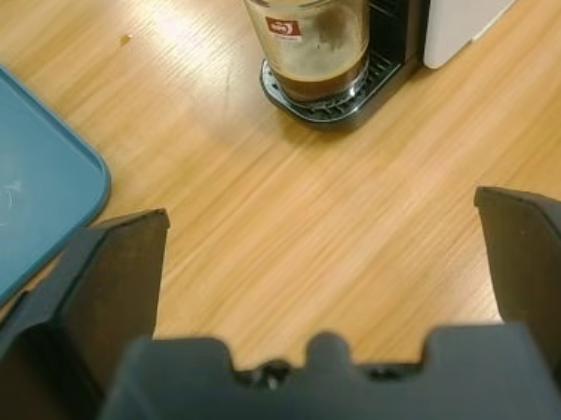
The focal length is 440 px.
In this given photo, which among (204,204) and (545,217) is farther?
(204,204)

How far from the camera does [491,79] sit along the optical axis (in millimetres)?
308

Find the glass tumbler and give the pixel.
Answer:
(303, 0)

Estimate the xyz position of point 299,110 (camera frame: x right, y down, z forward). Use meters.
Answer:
(0.013, -0.066, 0.299)

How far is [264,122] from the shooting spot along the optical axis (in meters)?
0.330

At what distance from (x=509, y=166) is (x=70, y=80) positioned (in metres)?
0.344

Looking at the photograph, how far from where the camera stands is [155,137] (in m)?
0.343

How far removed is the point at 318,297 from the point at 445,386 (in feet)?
0.726

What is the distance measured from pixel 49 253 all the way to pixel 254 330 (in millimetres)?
150

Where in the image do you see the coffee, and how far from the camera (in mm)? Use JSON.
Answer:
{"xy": [313, 80], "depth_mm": 271}

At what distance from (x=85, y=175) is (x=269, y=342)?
0.187m

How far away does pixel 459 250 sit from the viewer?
262 millimetres

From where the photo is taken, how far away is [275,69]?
0.911 ft

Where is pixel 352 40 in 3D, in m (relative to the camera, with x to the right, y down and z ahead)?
(0.040, -0.094, 0.251)

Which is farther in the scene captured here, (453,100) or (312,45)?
(453,100)

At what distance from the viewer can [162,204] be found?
0.317 meters

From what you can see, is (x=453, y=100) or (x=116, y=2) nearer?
(x=453, y=100)

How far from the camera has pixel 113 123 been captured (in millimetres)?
356

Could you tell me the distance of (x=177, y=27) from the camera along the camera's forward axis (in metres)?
0.387
